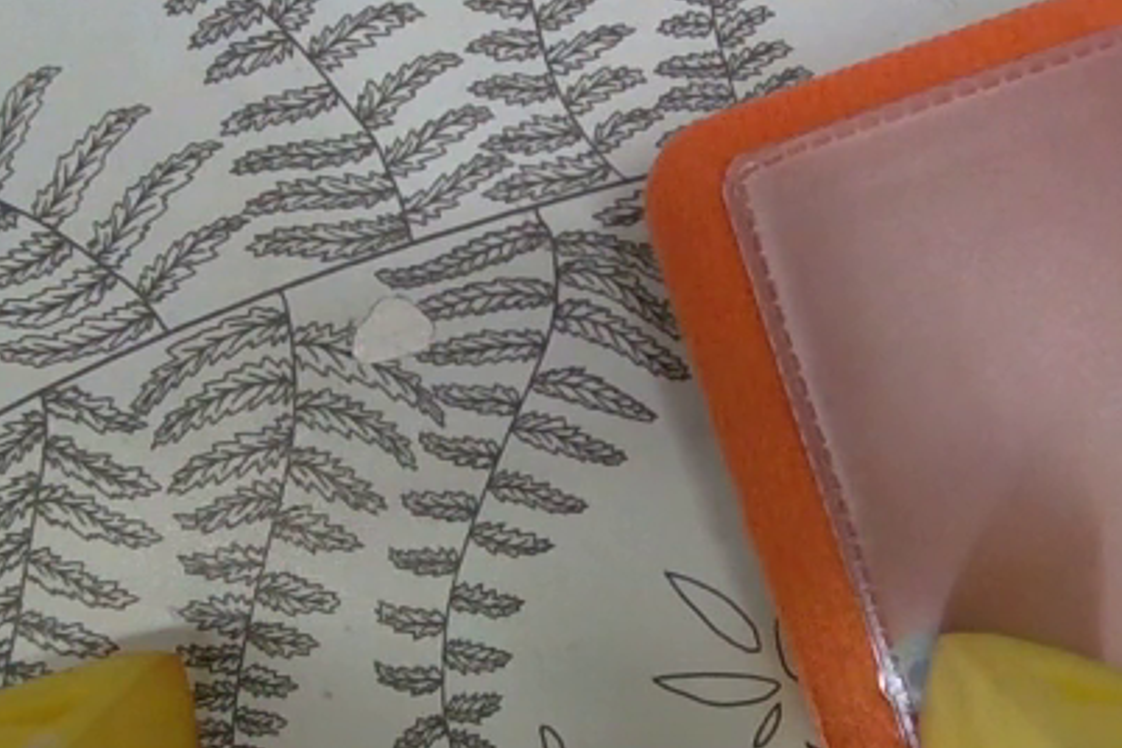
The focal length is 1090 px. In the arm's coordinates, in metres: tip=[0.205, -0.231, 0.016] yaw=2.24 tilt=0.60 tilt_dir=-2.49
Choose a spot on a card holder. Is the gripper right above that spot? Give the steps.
Card holder: pixel (1048, 313)
Where the gripper would land: (560, 689)
Error right in the picture: about 0.044 m
Error up in the picture: about 0.031 m
Picture right, in the arm's axes = (cos(yaw), sin(yaw)) = (cos(2.24), sin(2.24)) = (-0.620, 0.784)
Picture up, in the arm's axes = (-sin(yaw), cos(yaw)) = (-0.784, -0.620)
Move = error right * picture right + error up * picture up = 0.044 * (-0.620, 0.784) + 0.031 * (-0.784, -0.620) = (-0.052, 0.015) m
Goal = tip + move = (0.205, -0.231) + (-0.052, 0.015) = (0.153, -0.216) m
Length of the move = sqrt((-0.052)^2 + 0.015^2) = 0.054 m
Lined up (within 0.02 m)? 0.054 >= 0.02, so no
